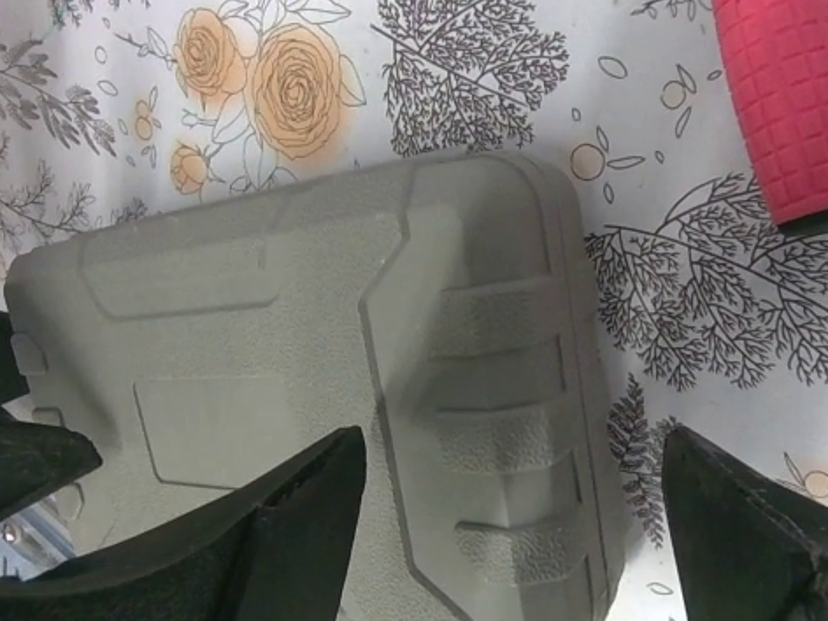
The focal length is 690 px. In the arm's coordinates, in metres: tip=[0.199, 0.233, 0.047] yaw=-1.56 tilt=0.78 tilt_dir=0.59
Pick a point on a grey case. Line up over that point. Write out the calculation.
Grey case: at (409, 302)
Going straight down, the gripper lands at: (511, 440)
Gap right in the picture ≈ -0.020 m
Gap up in the picture ≈ 0.030 m
Picture right, in the arm's axes = (cos(yaw), sin(yaw)) = (cos(-1.56), sin(-1.56)) = (0.011, -1.000)
Picture up, in the arm's axes = (-sin(yaw), cos(yaw)) = (1.000, 0.011)
Move = gap right × picture right + gap up × picture up = -0.020 × (0.011, -1.000) + 0.030 × (1.000, 0.011) = (0.030, 0.020) m
New position = tip + move = (0.199, 0.233) + (0.030, 0.020) = (0.229, 0.253) m
Length of the move = √(0.030² + 0.020²) = 0.036 m
Lined up to begin with (within 0.02 m)? 0.036 ≥ 0.02, so no
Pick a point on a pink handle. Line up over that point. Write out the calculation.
Pink handle: at (786, 65)
Going straight down, the gripper lands at: (511, 440)
Gap right in the picture ≈ 0.048 m
Gap up in the picture ≈ 0.075 m
Picture right, in the arm's axes = (cos(yaw), sin(yaw)) = (cos(-1.56), sin(-1.56)) = (0.011, -1.000)
Picture up, in the arm's axes = (-sin(yaw), cos(yaw)) = (1.000, 0.011)
Move = gap right × picture right + gap up × picture up = 0.048 × (0.011, -1.000) + 0.075 × (1.000, 0.011) = (0.076, -0.047) m
New position = tip + move = (0.199, 0.233) + (0.076, -0.047) = (0.275, 0.186) m
Length of the move = √(0.076² + (-0.047)²) = 0.089 m
Lined up to begin with (within 0.02 m)? 0.089 ≥ 0.02, so no
